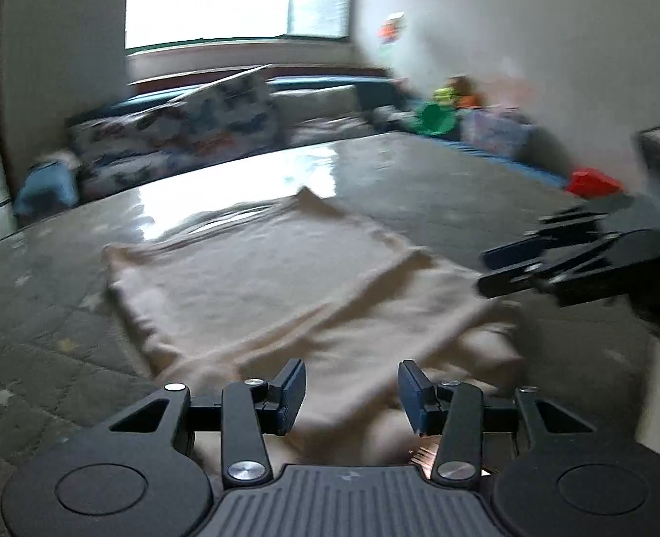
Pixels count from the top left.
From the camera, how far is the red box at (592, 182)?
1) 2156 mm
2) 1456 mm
2
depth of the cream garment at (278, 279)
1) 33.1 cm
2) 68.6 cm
1
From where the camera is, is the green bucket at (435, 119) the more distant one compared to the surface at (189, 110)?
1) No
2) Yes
2
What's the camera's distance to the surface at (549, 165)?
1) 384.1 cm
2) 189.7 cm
2
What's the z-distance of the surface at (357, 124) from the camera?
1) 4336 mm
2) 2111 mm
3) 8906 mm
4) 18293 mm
2
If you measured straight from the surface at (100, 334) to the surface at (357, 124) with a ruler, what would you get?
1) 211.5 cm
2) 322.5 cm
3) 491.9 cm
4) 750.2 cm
1
